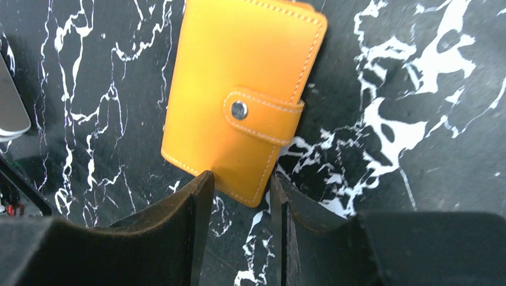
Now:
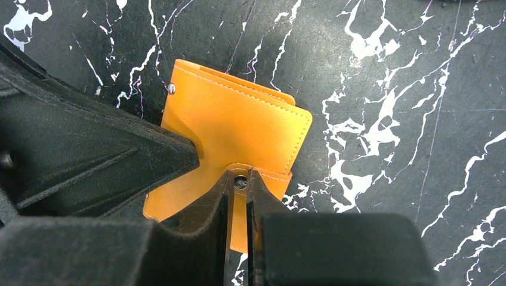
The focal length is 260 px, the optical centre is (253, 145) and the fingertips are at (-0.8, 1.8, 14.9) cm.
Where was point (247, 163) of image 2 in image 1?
[248, 87]
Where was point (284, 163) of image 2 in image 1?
[291, 87]
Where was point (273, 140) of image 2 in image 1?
[278, 55]
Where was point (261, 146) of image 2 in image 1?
[264, 64]
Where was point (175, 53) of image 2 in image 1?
out of view
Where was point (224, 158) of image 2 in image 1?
[223, 79]
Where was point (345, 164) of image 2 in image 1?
[385, 104]
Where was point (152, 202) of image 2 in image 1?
[168, 140]
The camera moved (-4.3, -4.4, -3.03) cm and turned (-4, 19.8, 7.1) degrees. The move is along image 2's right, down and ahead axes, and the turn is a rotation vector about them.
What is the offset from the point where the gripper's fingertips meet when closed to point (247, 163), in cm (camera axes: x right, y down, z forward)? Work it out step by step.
In image 1: (248, 87)
Lens distortion: small
Without the rotation = (248, 87) rotated by (4, -19.8, -7.1) degrees = (144, 69)
Shift in x = 144 - 247 = -103 px
Pixels from centre = 144 - 253 = -109 px
Depth = (focal length * move right - pixels from centre * move ahead) / shift = (260 * (-4.3) - (-109) * (-3.03)) / (-103) = (-1118 - 330.27) / (-103) = -1448.27 / (-103) = 14.1 cm
Right of the camera = (x - centre x) * depth / focal length = (247 - 253) * 14.1 / 260 = -0.3 cm
Down from the camera = (y - centre y) * depth / focal length = (163 - 145) * 14.1 / 260 = 1.0 cm
Offset = (right, down, depth) - fingertips = (-0.3, 1.0, 14.1) - (-0.8, 1.8, 14.9) = (0.5, -0.8, -0.8) cm
Between the fingers? maybe
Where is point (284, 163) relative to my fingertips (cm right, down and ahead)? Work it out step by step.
In image 1: (291, 87)
Lens distortion: small
Without the rotation = (291, 87) rotated by (4, -19.8, -7.1) degrees = (191, 68)
Shift in y = 68 - 163 = -95 px
Pixels from centre = 68 - 145 = -77 px
Depth = (focal length * move down - pixels from centre * move ahead) / shift = (260 * (-4.4) - (-77) * (-3.03)) / (-95) = (-1144 - 233.31) / (-95) = -1377.31 / (-95) = 14.5 cm
Right of the camera = (x - centre x) * depth / focal length = (284 - 253) * 14.5 / 260 = 1.7 cm
Down from the camera = (y - centre y) * depth / focal length = (163 - 145) * 14.5 / 260 = 1.0 cm
Offset = (right, down, depth) - fingertips = (1.7, 1.0, 14.5) - (-0.8, 1.8, 14.9) = (2.5, -0.8, -0.4) cm
Between the fingers? maybe
